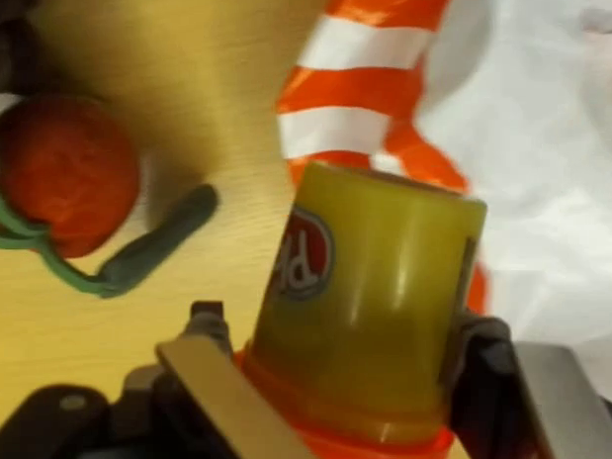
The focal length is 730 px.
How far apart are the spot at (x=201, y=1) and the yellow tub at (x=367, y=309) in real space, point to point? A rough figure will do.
The distance is about 22 cm.
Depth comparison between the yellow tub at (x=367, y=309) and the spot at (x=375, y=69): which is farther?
That's the spot at (x=375, y=69).
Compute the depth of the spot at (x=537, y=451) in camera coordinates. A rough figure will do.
Approximately 11 cm.
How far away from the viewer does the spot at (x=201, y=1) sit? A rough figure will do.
About 32 cm from the camera.
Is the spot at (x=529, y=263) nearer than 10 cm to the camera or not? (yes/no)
No.
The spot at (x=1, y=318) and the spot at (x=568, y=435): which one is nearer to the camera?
The spot at (x=568, y=435).
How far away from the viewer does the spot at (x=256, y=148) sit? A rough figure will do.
Maybe 37 cm.
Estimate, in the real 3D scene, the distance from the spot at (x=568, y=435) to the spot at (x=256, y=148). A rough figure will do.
I'd say 28 cm.
